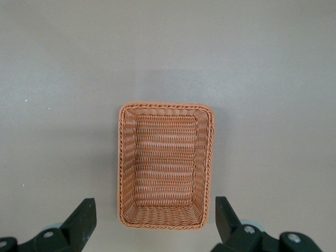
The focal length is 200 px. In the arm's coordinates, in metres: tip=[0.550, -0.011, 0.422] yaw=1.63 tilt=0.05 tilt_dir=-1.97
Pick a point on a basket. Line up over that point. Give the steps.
Basket: pixel (121, 168)
Spot straight below the gripper: (170, 134)
Error right in the image ≈ -0.128 m
Error up in the image ≈ -0.083 m
Image right, in the arm's axes = (cos(yaw), sin(yaw)) = (cos(1.63), sin(1.63)) = (-0.059, 0.998)
Image up, in the arm's axes = (-sin(yaw), cos(yaw)) = (-0.998, -0.059)
Move = error right × image right + error up × image up = -0.128 × (-0.059, 0.998) + (-0.083) × (-0.998, -0.059) = (0.090, -0.123) m
Target = tip + move = (0.550, -0.011) + (0.090, -0.123) = (0.640, -0.134) m
Distance to move = √(0.090² + (-0.123)²) = 0.152 m
Lined up to begin with (within 0.02 m)? 0.152 ≥ 0.02, so no
